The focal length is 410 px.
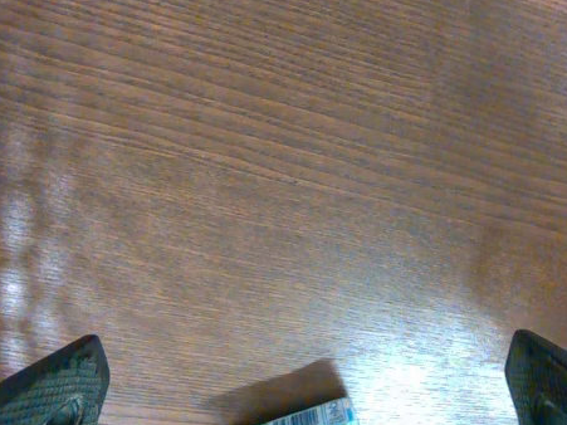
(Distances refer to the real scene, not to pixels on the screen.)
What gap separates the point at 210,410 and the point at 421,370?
12.3 centimetres

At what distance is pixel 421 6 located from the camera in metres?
0.176

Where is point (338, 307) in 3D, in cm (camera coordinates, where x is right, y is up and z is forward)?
(3.0, -5.1, 21.8)

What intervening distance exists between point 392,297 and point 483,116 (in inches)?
4.05

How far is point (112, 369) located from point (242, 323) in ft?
0.244

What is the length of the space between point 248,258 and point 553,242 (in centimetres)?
16.4

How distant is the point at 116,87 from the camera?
0.602 ft

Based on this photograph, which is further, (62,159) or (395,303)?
(395,303)

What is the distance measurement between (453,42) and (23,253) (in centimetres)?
22.6

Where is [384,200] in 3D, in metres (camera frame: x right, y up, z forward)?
(0.050, 0.006, 0.201)

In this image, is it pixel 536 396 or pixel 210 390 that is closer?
pixel 536 396

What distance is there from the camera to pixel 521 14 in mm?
178

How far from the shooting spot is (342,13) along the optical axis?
0.177 m

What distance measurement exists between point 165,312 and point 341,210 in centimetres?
10.5

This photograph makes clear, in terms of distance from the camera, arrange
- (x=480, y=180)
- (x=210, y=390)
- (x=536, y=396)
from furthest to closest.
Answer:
(x=210, y=390)
(x=480, y=180)
(x=536, y=396)

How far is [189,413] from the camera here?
0.769 ft

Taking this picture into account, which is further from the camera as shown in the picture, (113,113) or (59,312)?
(59,312)

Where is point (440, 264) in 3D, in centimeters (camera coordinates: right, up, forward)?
(8.4, -2.8, 21.2)

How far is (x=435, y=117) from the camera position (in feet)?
0.624

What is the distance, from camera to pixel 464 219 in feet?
0.673

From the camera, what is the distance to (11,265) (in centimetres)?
20.6

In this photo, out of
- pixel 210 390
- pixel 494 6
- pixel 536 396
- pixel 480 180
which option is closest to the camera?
pixel 536 396

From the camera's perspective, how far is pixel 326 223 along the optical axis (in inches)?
8.02
